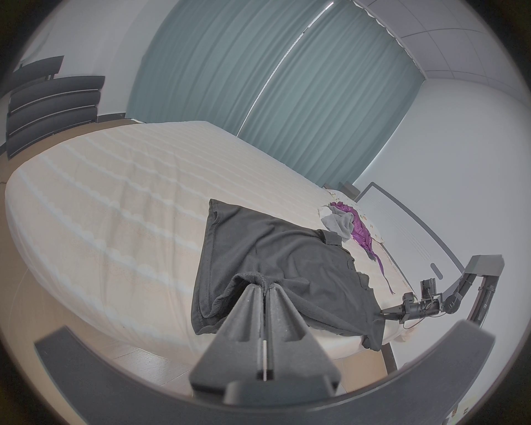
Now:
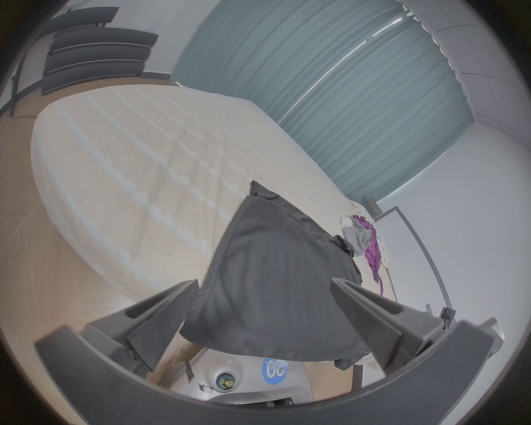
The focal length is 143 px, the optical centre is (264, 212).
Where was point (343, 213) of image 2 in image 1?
[321, 203]
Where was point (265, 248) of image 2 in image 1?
[233, 264]
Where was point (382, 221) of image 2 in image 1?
[362, 200]
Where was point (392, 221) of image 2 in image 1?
[372, 197]
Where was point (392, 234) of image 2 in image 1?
[376, 209]
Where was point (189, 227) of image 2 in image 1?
[149, 262]
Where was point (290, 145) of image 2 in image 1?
[252, 153]
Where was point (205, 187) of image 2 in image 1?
[160, 219]
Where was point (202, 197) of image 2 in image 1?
[157, 230]
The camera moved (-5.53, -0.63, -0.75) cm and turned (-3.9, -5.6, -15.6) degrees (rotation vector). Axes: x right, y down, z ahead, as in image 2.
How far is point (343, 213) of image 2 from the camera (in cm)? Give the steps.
Match in image 1: (321, 203)
Lens distortion: too large to triangulate
Depth ~ 94.7 cm
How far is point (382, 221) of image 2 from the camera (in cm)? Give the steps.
Match in image 1: (362, 200)
Lens distortion: too large to triangulate
Depth ~ 151.3 cm
